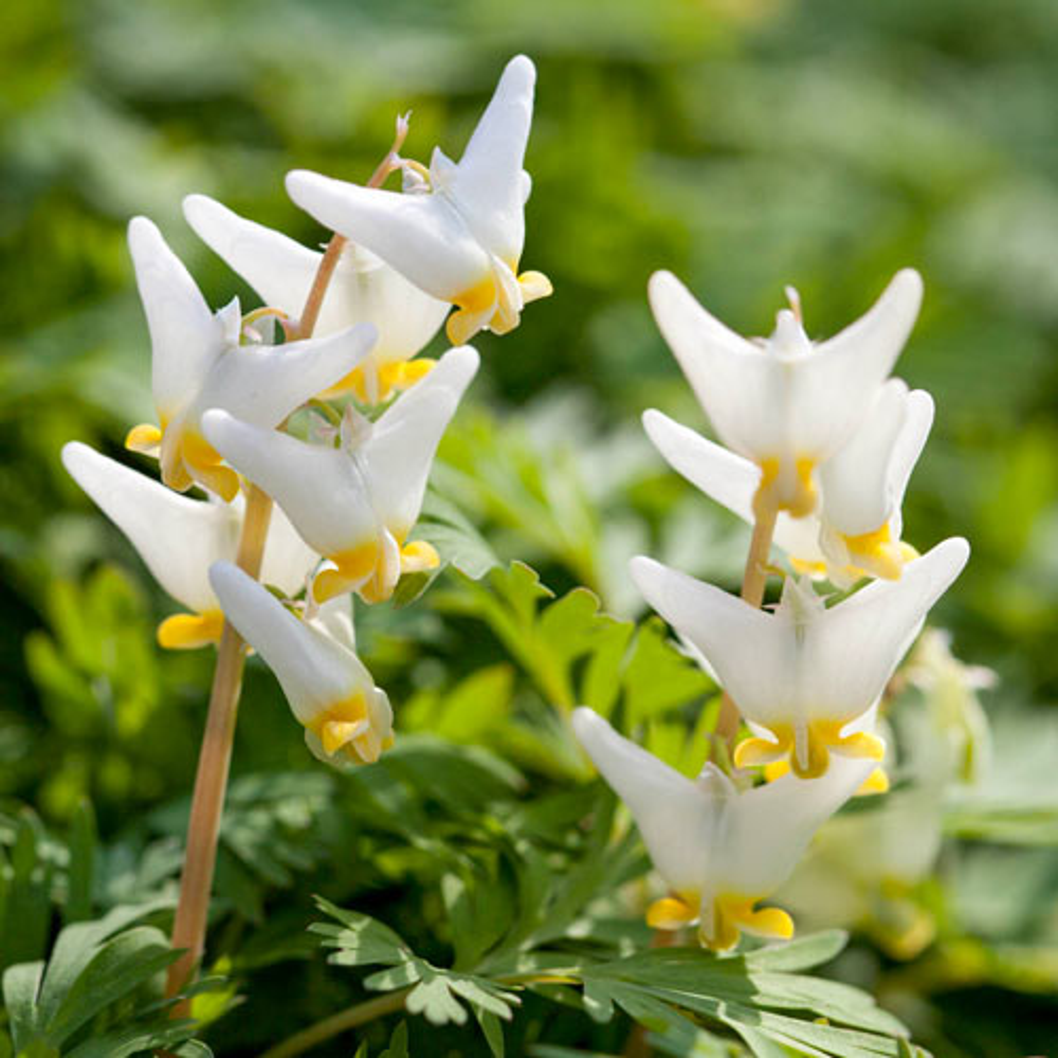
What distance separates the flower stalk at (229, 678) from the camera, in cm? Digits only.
13.1

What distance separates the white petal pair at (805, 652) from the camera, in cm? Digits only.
12.6

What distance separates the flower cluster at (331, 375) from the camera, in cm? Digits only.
12.2

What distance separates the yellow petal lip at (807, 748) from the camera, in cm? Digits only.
12.6

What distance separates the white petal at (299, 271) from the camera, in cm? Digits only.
13.4

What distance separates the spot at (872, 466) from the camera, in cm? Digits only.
12.3

